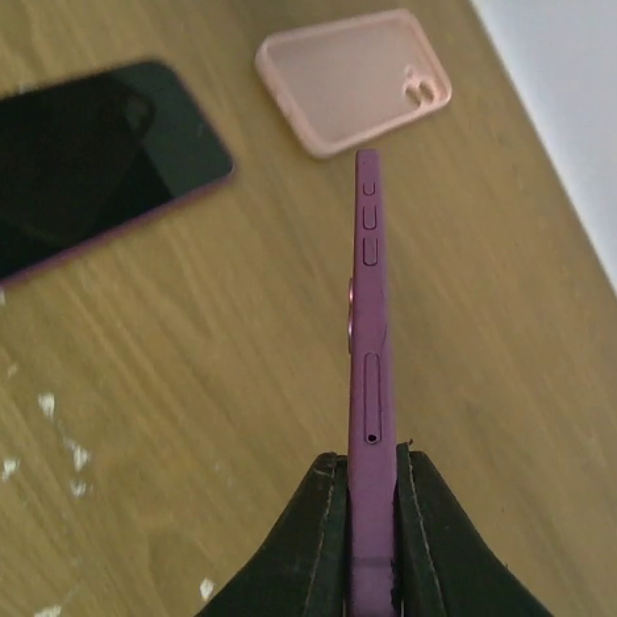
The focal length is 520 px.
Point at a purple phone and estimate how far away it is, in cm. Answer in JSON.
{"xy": [371, 419], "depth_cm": 8.5}
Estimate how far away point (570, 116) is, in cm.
47.8
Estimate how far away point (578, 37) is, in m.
0.443
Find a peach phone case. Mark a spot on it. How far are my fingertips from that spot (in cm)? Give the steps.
Where the fingertips would meet: pixel (371, 480), depth ≈ 9.6 cm
Peach phone case: pixel (347, 80), depth ≈ 34.1 cm
Ahead = object depth − fingertip depth = 34.1 − 9.6 = 24.5 cm
Right of the fingertips ≈ -1.5 cm
Down from the fingertips ≈ -18.1 cm
Total distance = √(ahead² + right² + down²) = √(24.5² + (-1.5)² + (-18.1)²) = 30.5 cm
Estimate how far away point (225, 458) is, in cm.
24.3
